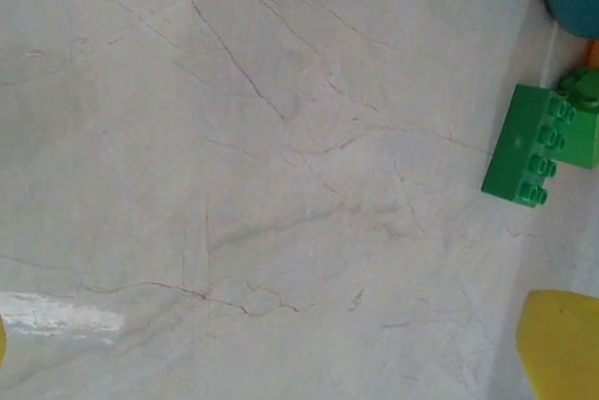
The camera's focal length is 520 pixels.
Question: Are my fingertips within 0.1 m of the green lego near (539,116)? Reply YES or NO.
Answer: NO

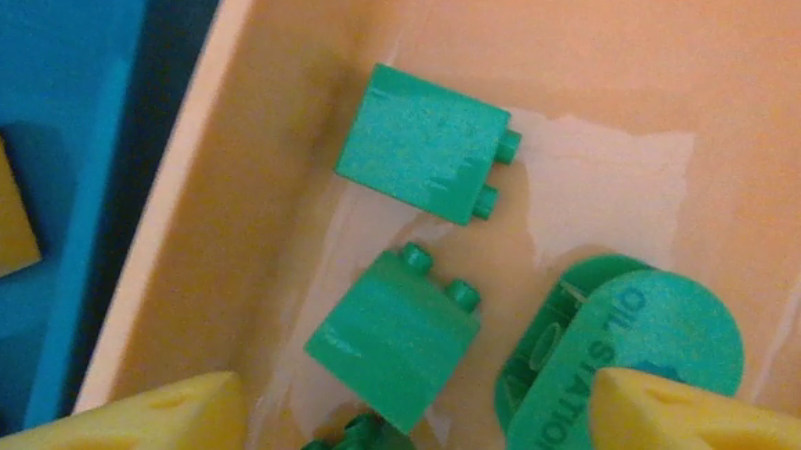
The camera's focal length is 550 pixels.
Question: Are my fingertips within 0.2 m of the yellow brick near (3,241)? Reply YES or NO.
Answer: YES

